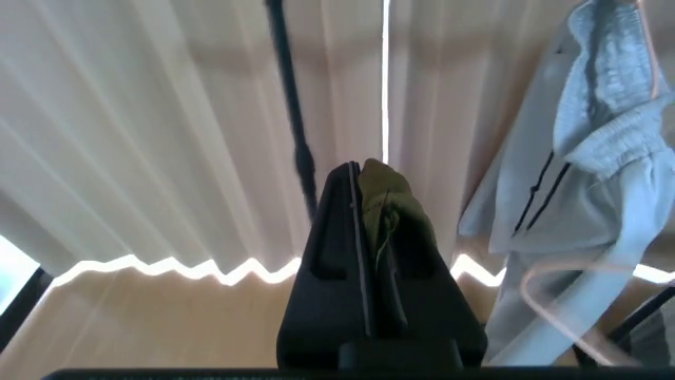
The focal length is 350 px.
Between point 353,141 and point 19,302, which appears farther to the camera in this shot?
point 19,302

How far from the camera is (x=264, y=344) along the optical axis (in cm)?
114.5

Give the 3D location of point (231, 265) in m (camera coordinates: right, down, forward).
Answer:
(-0.380, 0.282, 1.264)

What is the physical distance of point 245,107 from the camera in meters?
0.719

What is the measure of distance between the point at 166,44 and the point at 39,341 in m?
1.277

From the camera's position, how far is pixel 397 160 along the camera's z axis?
0.807 m

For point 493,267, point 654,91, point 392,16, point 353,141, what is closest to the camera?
point 654,91

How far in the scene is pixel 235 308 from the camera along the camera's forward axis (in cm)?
123.8

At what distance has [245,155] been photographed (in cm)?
83.5

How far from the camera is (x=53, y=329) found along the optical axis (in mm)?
1259

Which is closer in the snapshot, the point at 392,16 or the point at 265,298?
the point at 392,16

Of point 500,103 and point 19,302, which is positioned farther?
point 19,302

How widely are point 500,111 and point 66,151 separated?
1038 millimetres

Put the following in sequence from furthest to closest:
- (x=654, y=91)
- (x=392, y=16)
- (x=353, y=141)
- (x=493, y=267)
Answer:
(x=493, y=267) > (x=353, y=141) > (x=392, y=16) > (x=654, y=91)

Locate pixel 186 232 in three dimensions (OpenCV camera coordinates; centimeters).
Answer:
(-48.8, 14.4, 112.5)

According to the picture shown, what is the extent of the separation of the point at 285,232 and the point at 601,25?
904mm

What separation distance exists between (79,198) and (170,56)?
65.3 centimetres

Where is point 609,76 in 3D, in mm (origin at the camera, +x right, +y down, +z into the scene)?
(255, -104, 315)

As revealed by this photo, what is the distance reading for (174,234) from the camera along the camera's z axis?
113.6 cm

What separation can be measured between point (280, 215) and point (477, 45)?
0.671 m

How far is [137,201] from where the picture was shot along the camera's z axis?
101.2 cm

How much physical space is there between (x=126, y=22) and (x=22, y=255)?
1.186 metres

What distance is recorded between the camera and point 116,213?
106.8cm
